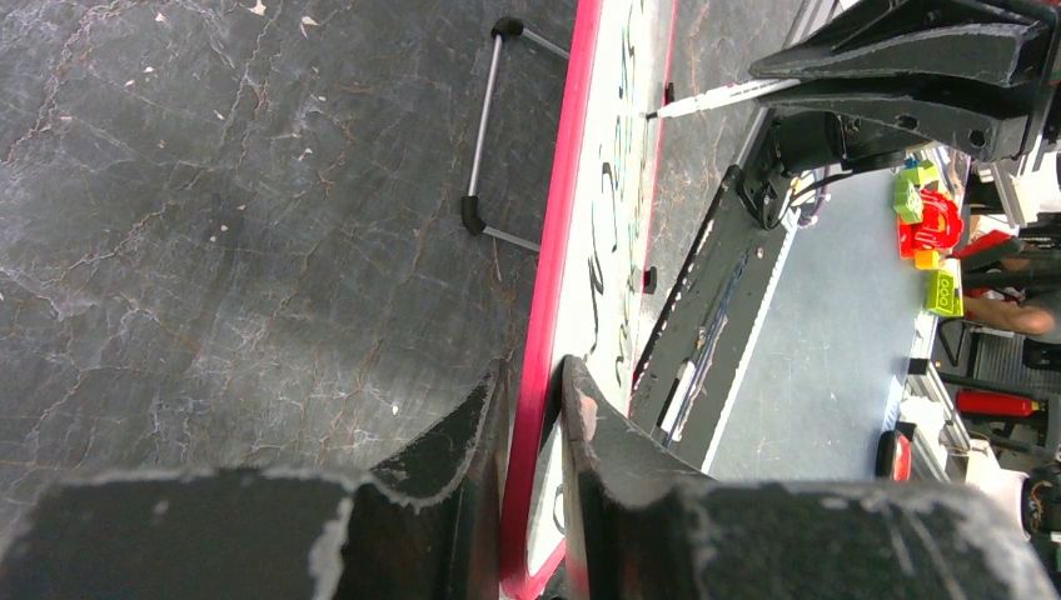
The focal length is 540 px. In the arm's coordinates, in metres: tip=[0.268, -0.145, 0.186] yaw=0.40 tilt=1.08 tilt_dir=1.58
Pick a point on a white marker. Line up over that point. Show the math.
White marker: at (735, 93)
Going straight down, the gripper lands at: (341, 356)
Offset right in the picture ≈ 0.169 m
Offset up in the picture ≈ 0.141 m
Picture right, in the arm's axes = (cos(yaw), sin(yaw)) = (cos(0.40), sin(0.40)) = (0.921, 0.389)
Picture up, in the arm's axes = (-sin(yaw), cos(yaw)) = (-0.389, 0.921)
Move = offset right × picture right + offset up × picture up = 0.169 × (0.921, 0.389) + 0.141 × (-0.389, 0.921) = (0.101, 0.196) m
New position = tip + move = (0.268, -0.145) + (0.101, 0.196) = (0.369, 0.051) m
Length of the move = √(0.101² + 0.196²) = 0.220 m
Lined up before the move (within 0.02 m)? 0.220 ≥ 0.02, so no
